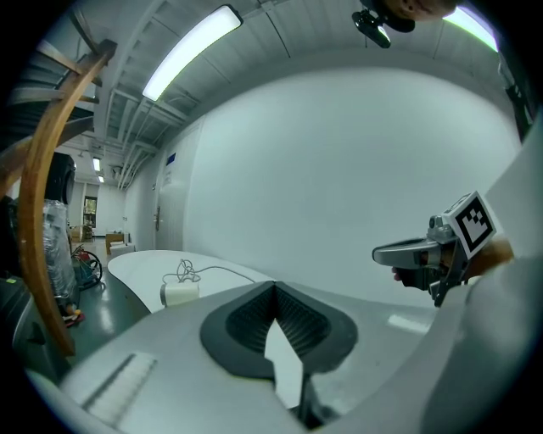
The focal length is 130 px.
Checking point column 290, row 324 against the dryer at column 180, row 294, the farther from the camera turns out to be the dryer at column 180, row 294.
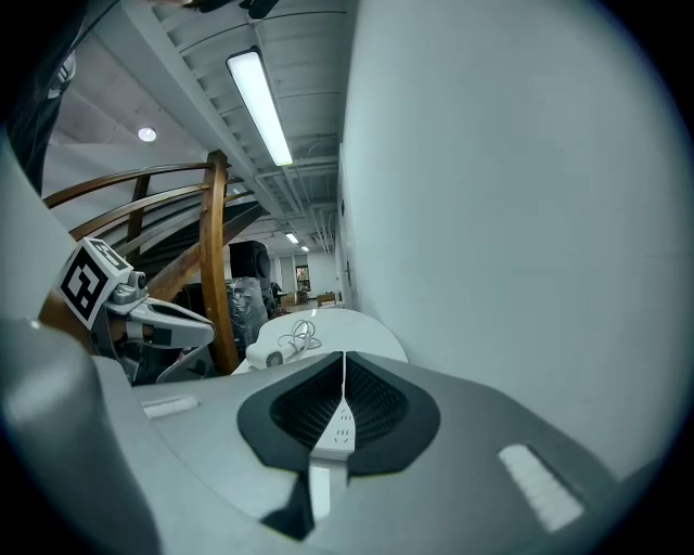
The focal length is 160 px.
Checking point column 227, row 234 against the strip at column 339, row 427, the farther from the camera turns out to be point column 227, row 234.
